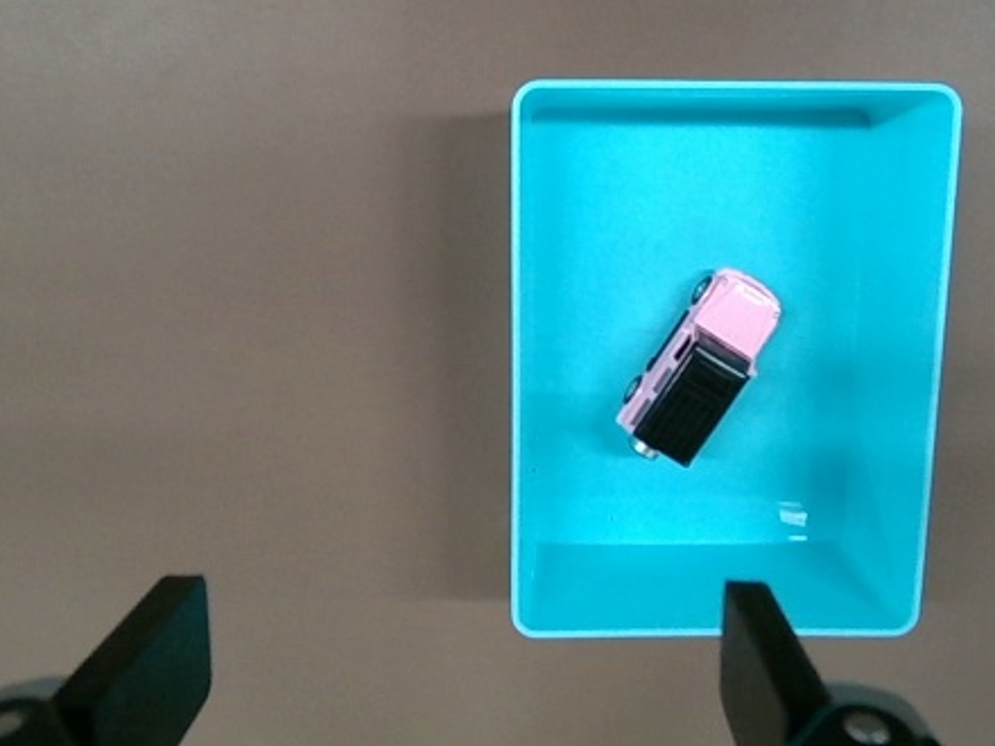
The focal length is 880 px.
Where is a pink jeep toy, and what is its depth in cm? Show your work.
Position in the image: (675, 403)
Edge pixels: (641, 453), (758, 283)
Size in the image = sqrt((758 - 641)^2 + (453 - 283)^2) = 206 px
Real size: about 13.1 cm
Distance = focal length * real size / size in the image = 880 * 13.1 / 206 = 56.0 cm
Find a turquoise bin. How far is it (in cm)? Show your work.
Position in the image: (806, 186)
Edge pixels: (514, 359), (939, 359)
Size in the image = 939 - 514 = 425 px
Real size: about 26.1 cm
Distance = focal length * real size / size in the image = 880 * 26.1 / 425 = 54.0 cm
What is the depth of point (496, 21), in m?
0.558
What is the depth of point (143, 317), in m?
0.585
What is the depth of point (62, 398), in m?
0.593
